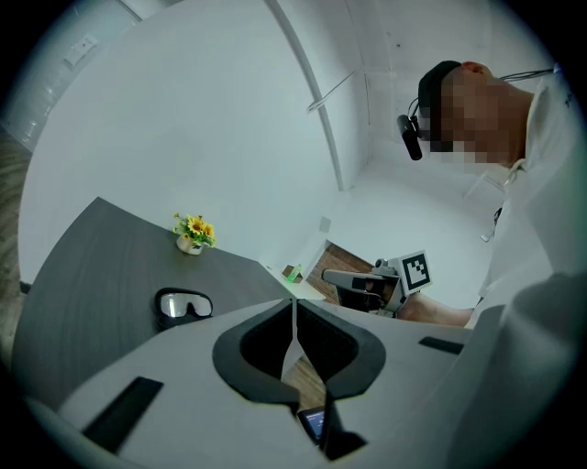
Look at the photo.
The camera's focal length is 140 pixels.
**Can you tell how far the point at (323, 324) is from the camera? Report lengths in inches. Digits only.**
3.0

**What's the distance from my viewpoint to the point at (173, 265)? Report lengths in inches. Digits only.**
16.7

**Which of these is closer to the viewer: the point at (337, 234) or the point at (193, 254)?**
point at (193, 254)

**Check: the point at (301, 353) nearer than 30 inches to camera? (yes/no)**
Yes.

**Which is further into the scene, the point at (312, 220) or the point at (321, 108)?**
point at (312, 220)

